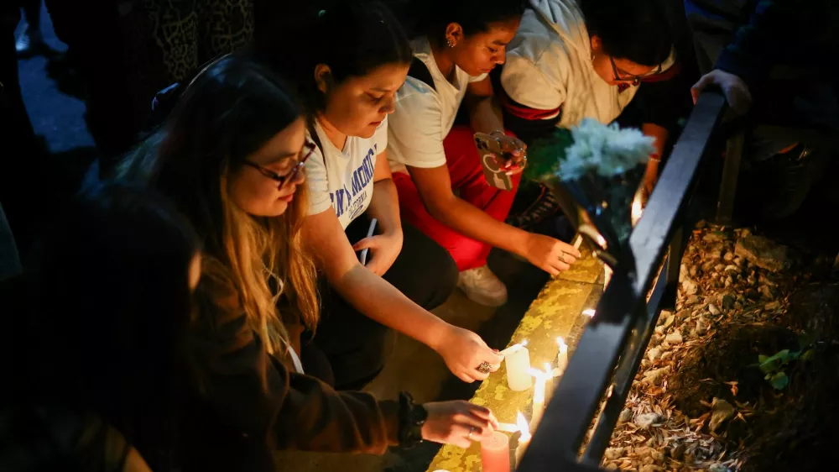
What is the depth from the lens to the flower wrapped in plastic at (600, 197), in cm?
164.4
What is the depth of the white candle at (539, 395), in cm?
237.1
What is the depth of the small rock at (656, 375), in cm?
244.9
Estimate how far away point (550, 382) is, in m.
2.50
